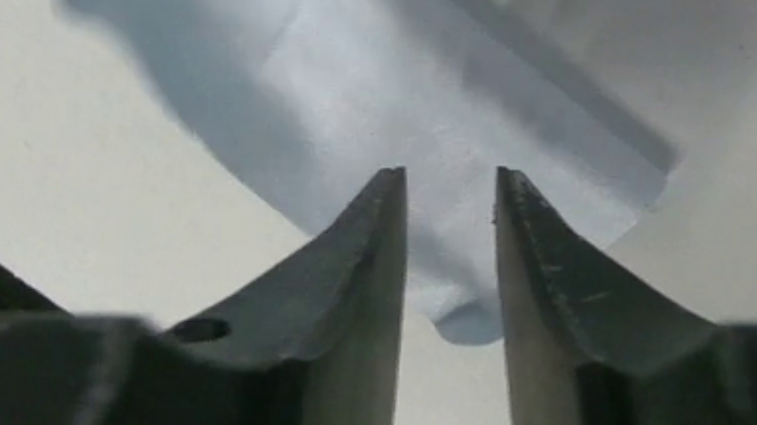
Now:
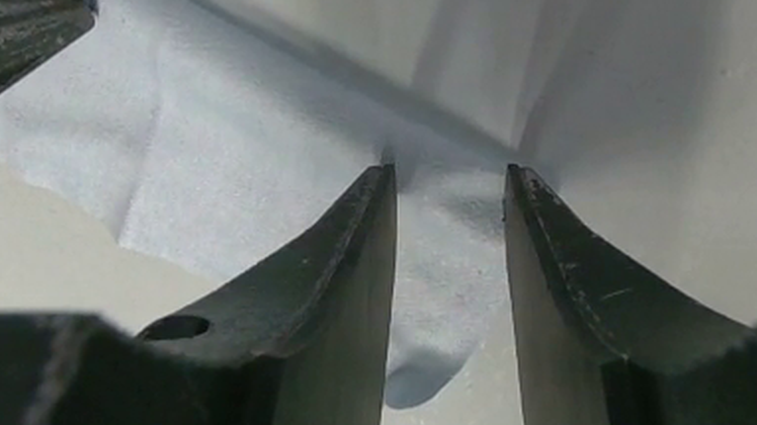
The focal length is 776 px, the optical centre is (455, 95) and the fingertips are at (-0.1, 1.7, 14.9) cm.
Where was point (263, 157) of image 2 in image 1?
[385, 83]
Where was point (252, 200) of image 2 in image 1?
[361, 122]
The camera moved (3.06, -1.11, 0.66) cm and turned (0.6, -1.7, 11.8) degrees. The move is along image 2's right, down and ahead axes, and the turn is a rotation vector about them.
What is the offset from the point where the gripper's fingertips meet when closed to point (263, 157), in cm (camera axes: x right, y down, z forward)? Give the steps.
Same point in image 1: (385, 83)
Lens distortion: small
Without the rotation = (385, 83) rotated by (-0.6, 1.7, -11.8) degrees = (408, 103)
Disparity in x = 408 - 263 = 145 px
Pixels from centre = 408 - 455 = -47 px
Depth = (focal length × move right - pixels from centre × move ahead) / disparity = (776 × 3.06 - (-47) × 0.66) / 145 = (2374.56 - (-31.02)) / 145 = 2405.58 / 145 = 16.6 cm
Right of the camera = (x - centre x) × depth / focal length = (263 - 455) × 16.6 / 776 = -4.1 cm
Down from the camera = (y - centre y) × depth / focal length = (157 - 95) × 16.6 / 776 = 1.3 cm
Offset = (right, down, depth) - fingertips = (-4.1, 1.3, 16.6) - (-0.1, 1.7, 14.9) = (-4.0, -0.4, 1.7) cm
Between the fingers? maybe
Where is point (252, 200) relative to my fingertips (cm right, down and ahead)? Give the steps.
Same point in image 1: (361, 122)
Lens distortion: small
Without the rotation = (361, 122) rotated by (-0.6, 1.7, -11.8) degrees = (392, 146)
Disparity in x = 392 - 252 = 140 px
Pixels from centre = 392 - 455 = -63 px
Depth = (focal length × move right - pixels from centre × move ahead) / disparity = (776 × 3.06 - (-63) × 0.66) / 140 = (2374.56 - (-41.58)) / 140 = 2416.14 / 140 = 17.3 cm
Right of the camera = (x - centre x) × depth / focal length = (252 - 455) × 17.3 / 776 = -4.5 cm
Down from the camera = (y - centre y) × depth / focal length = (200 - 95) × 17.3 / 776 = 2.3 cm
Offset = (right, down, depth) - fingertips = (-4.5, 2.3, 17.3) - (-0.1, 1.7, 14.9) = (-4.4, 0.6, 2.4) cm
Between the fingers? no
